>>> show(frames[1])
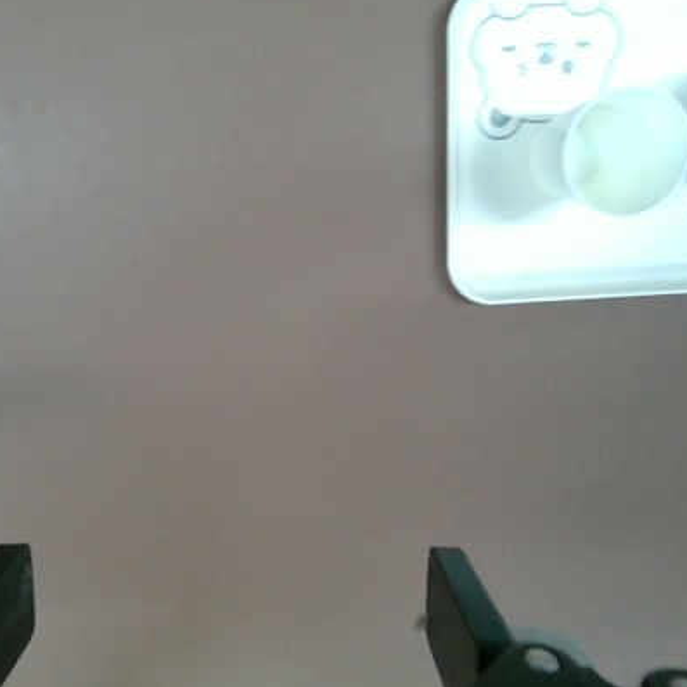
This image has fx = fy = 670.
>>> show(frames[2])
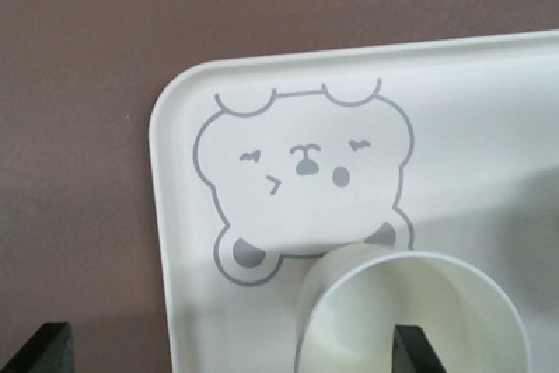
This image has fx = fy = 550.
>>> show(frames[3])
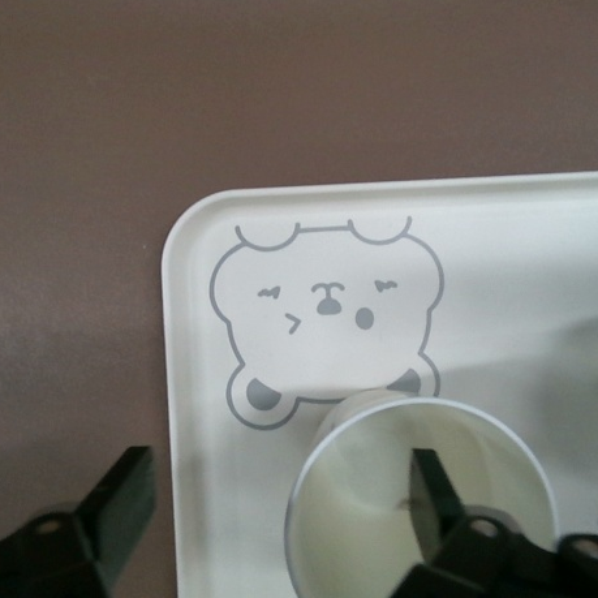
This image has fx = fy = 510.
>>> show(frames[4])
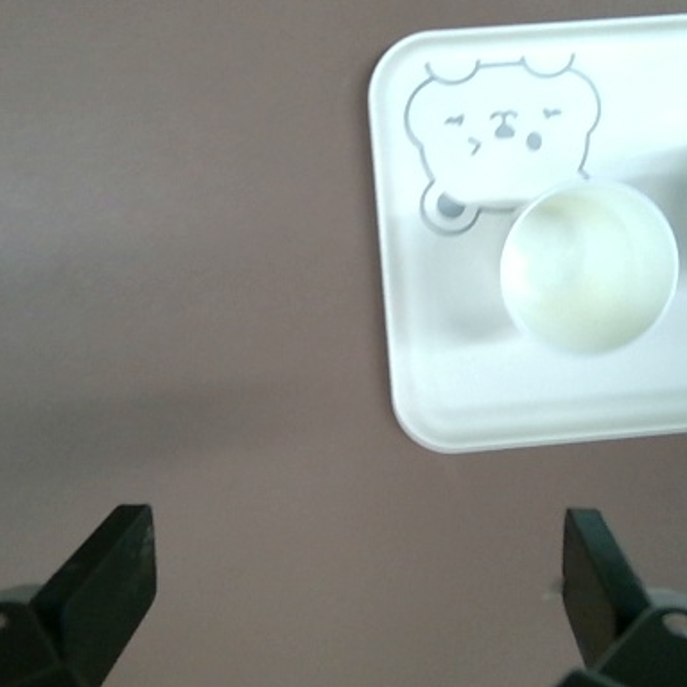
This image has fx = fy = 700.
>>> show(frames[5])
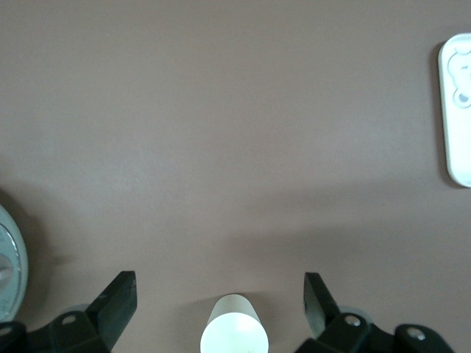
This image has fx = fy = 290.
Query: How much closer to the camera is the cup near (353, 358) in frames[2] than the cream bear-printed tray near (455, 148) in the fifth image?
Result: 162 millimeters
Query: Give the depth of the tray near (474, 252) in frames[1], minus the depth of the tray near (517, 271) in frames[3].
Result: 263 millimeters
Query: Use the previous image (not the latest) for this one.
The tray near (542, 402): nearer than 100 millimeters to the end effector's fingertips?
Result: no
